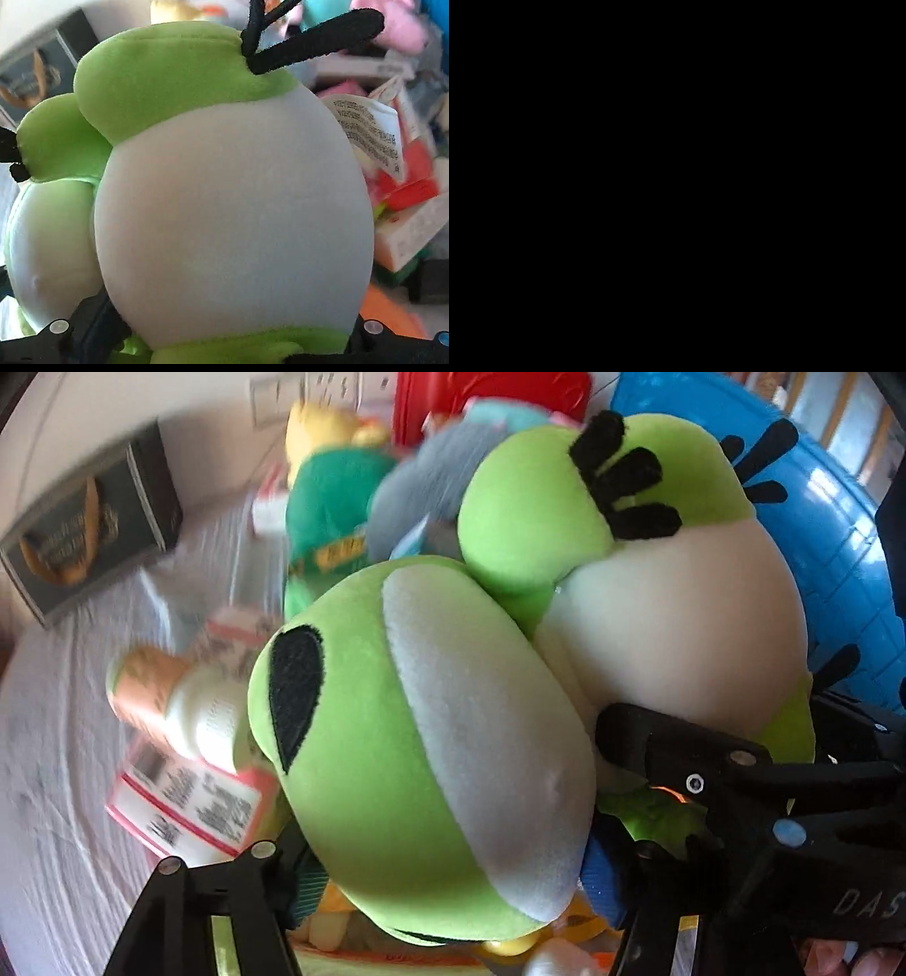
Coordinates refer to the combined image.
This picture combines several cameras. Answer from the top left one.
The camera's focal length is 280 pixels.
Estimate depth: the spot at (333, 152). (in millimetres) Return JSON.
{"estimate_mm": 73}

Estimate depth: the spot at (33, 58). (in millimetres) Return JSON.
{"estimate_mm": 400}

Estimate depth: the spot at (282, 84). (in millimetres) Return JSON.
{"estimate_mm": 75}

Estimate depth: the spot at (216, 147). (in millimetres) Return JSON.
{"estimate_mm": 71}

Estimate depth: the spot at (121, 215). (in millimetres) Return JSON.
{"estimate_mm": 72}

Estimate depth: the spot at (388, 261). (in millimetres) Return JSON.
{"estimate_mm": 168}

